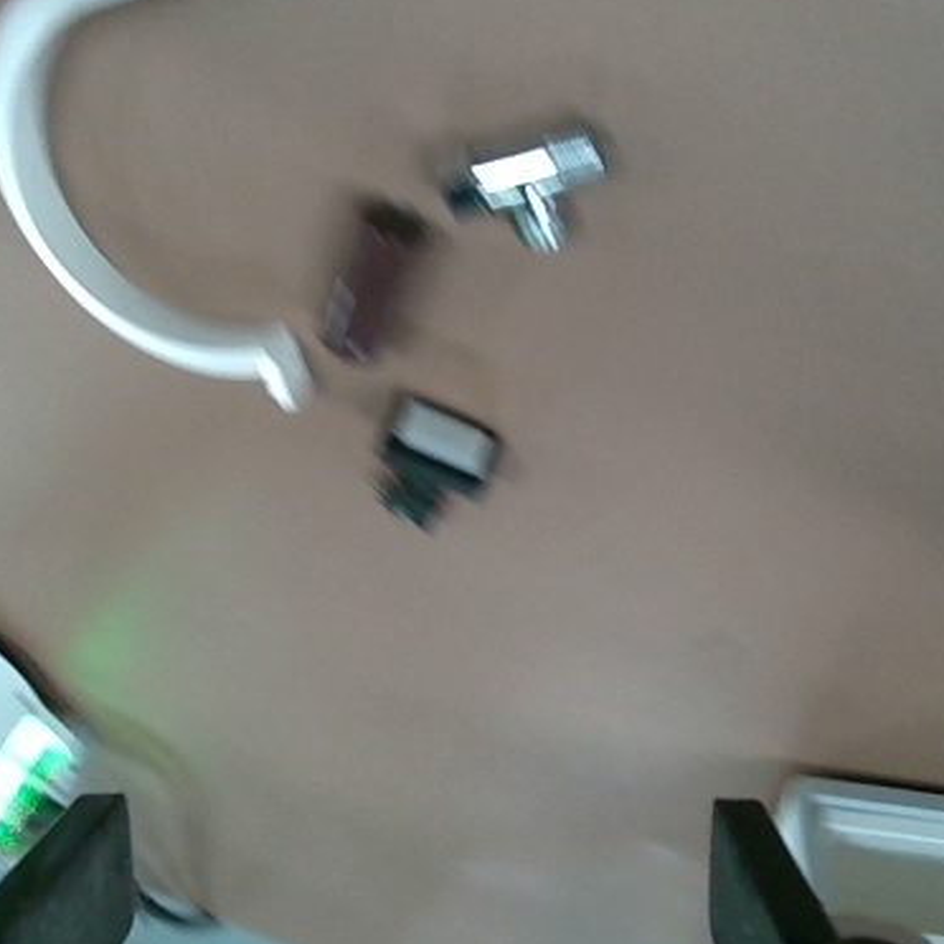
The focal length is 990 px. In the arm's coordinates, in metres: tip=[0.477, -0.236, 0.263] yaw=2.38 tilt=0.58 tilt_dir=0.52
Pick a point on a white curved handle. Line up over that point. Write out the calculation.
White curved handle: pixel (36, 145)
Spot straight below the gripper: (578, 224)
Gap right in the picture ≈ -0.218 m
Gap up in the picture ≈ 0.023 m
Picture right, in the arm's axes = (cos(yaw), sin(yaw)) = (cos(2.38), sin(2.38)) = (-0.724, 0.690)
Picture up, in the arm's axes = (-sin(yaw), cos(yaw)) = (-0.690, -0.724)
Move = gap right × picture right + gap up × picture up = -0.218 × (-0.724, 0.690) + 0.023 × (-0.690, -0.724) = (0.142, -0.167) m
New position = tip + move = (0.477, -0.236) + (0.142, -0.167) = (0.619, -0.403) m
Distance to move = √(0.142² + (-0.167)²) = 0.219 m
Already lined up (within 0.02 m)? 0.219 ≥ 0.02, so no
